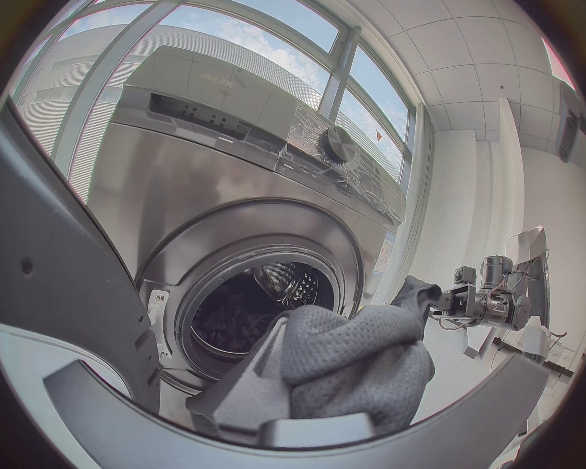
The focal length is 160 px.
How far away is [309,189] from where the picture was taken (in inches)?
8.47

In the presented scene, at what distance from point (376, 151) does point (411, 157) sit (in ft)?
2.574

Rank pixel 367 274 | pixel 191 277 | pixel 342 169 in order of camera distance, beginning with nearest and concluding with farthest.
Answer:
1. pixel 191 277
2. pixel 342 169
3. pixel 367 274

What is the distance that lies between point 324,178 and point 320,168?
17 mm

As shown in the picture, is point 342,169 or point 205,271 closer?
point 205,271

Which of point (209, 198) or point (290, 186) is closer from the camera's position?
point (209, 198)

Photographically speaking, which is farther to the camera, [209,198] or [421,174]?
[421,174]

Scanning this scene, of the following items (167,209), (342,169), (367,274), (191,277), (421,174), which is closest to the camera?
(167,209)

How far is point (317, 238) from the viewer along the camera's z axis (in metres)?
0.258

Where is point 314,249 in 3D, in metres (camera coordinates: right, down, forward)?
(0.036, 0.026, 0.260)

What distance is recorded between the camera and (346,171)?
23.3cm

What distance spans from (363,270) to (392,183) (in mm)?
212

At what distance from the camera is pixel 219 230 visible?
0.180 meters

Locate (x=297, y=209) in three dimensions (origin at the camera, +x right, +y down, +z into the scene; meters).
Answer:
(0.007, -0.034, 0.222)

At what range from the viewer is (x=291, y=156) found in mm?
188

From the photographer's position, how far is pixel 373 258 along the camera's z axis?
1.122ft

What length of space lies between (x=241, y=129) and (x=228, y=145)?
0.025 metres

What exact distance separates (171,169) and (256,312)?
0.368m

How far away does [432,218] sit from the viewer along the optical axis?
1.779 metres

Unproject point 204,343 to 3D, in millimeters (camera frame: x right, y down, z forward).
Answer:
(-186, 232, 267)

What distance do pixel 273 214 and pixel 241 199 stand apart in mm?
47

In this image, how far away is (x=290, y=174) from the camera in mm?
196

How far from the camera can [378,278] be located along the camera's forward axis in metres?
0.384
